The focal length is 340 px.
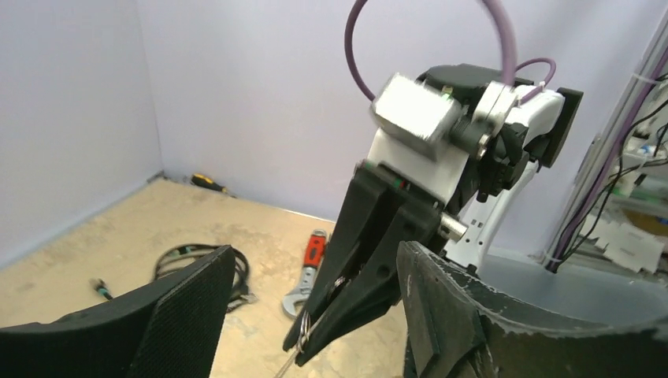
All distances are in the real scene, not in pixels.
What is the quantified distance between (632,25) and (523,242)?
0.458 meters

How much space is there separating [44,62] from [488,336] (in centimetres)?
82.8

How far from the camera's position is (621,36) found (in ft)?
1.853

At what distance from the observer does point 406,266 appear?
14.5 cm

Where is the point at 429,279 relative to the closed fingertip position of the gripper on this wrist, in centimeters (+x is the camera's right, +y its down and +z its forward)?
(3.9, 0.6, -3.4)

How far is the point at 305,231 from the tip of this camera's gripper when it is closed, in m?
0.651

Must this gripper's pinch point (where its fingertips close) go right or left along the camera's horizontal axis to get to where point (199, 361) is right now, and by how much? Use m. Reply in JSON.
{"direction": "left", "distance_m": 0.037}

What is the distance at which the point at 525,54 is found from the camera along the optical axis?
0.614 metres

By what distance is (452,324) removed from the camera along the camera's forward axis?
0.304 ft

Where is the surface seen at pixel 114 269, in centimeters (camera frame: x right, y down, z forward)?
(-41.4, 14.3, 61.7)

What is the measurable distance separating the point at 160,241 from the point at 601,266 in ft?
3.259

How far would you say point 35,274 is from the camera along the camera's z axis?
58.7 cm

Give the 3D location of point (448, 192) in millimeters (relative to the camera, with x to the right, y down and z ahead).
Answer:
(64, 0, 197)

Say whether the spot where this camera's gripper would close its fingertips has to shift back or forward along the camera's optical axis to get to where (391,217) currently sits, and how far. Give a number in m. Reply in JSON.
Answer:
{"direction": "forward", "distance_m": 0.060}

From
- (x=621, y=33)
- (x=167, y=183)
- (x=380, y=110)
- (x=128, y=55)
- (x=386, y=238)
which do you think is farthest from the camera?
(x=167, y=183)

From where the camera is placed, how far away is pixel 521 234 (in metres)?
0.779

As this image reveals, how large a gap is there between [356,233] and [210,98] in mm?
751

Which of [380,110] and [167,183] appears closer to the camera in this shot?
[380,110]

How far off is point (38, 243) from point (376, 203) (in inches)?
30.30

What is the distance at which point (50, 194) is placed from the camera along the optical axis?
67.5 centimetres

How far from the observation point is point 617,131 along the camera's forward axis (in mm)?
603

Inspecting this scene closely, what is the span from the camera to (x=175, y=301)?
91mm

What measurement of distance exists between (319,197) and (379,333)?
40.5cm

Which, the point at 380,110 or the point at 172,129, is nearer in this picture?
the point at 380,110

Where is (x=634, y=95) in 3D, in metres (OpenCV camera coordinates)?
(0.505, -0.165, 0.573)

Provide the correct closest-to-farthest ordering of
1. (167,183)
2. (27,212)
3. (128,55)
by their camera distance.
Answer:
(27,212), (128,55), (167,183)
